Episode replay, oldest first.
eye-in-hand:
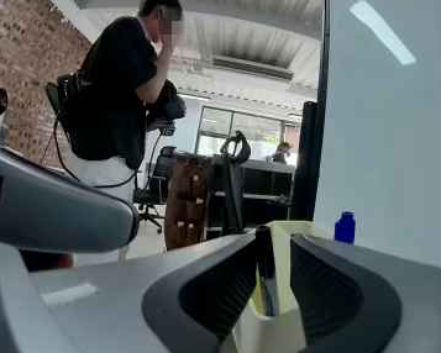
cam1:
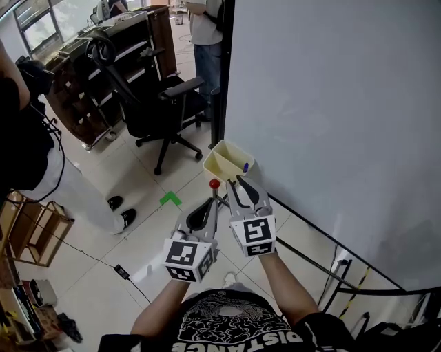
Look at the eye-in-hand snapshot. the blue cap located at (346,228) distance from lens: 10 centimetres
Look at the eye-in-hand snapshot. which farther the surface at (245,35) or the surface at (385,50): the surface at (245,35)
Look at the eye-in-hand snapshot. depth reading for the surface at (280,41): 217 centimetres
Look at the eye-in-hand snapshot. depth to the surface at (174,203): 155 centimetres
